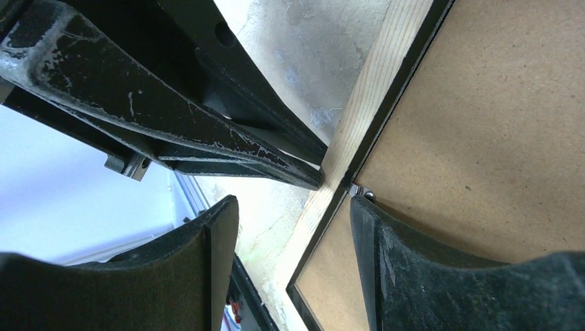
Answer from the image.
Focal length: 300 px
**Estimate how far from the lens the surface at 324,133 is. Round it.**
It's roughly 0.18 m from the lens.

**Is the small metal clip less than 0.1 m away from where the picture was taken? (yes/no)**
no

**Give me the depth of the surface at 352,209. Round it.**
0.15 m from the camera.

